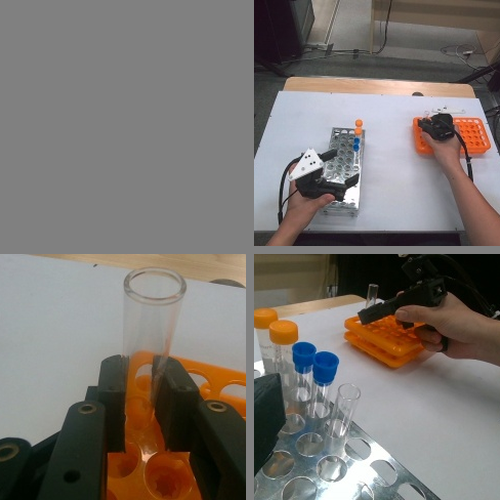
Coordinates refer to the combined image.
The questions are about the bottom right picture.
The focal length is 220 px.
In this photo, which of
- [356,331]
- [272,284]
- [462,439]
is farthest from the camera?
[272,284]

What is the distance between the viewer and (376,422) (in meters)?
0.278

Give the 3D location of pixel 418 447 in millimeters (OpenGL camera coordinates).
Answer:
(48, -82, -261)

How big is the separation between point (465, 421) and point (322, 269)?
1781 mm

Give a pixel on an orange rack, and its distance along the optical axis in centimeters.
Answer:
(384, 343), 35.3 centimeters

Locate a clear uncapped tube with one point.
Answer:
(372, 294)

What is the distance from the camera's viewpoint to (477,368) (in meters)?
0.442

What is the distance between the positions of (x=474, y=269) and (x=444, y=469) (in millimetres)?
1042

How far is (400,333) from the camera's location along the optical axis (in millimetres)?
384

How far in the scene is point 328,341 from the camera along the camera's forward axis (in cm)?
41.5

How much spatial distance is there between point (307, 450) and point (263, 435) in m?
0.080

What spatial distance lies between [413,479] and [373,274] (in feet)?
4.817

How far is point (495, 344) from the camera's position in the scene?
0.311 metres

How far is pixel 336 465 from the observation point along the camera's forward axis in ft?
0.469

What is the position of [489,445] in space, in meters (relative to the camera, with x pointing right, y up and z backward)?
(0.143, -0.087, -0.287)

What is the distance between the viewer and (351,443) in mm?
160

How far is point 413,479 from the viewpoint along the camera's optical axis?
14.7 centimetres

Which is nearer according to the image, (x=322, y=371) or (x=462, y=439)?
(x=322, y=371)

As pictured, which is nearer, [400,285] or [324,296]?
[400,285]
